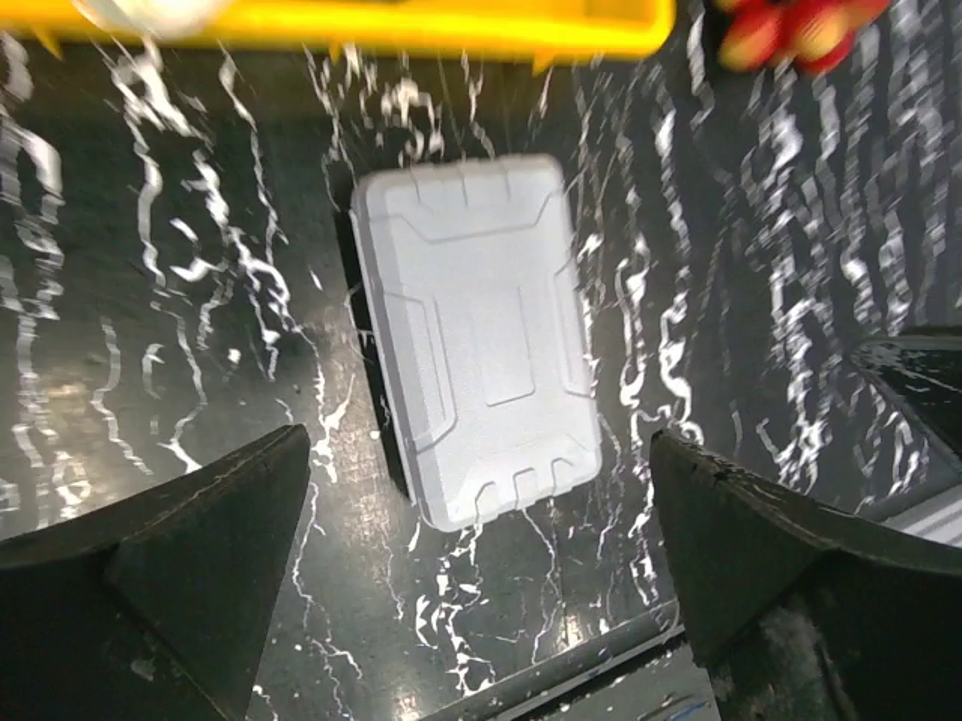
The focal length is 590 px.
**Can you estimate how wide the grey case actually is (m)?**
Roughly 0.119 metres

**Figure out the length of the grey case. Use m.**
Roughly 0.193 metres

